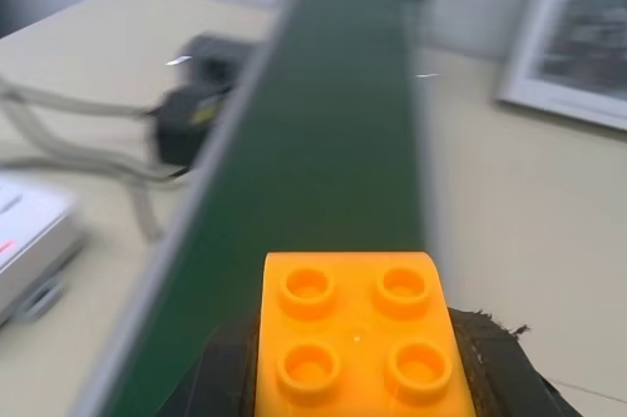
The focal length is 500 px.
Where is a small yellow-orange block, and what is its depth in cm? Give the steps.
Pixel: (356, 352)
Opposite edges: (257, 378), (464, 378)
Span in pixels = 464 - 257 = 207 px
Actual span ~ 3.1 cm
Depth = focal length * actual span / span in pixels = 500 * 3.1 / 207 = 7.5 cm
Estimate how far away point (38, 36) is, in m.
0.458
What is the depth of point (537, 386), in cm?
6.7
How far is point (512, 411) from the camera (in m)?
0.063
